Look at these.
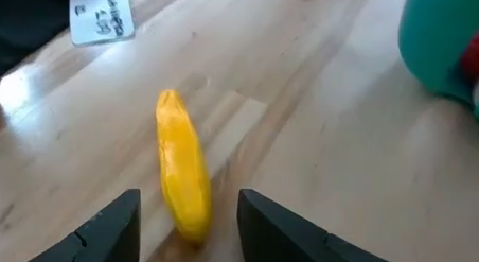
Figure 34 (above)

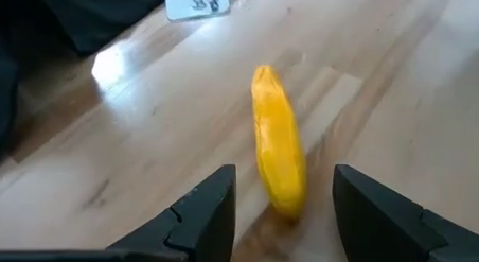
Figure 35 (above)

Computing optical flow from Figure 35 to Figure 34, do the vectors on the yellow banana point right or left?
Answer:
Left.
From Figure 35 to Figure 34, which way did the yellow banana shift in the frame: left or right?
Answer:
Left.
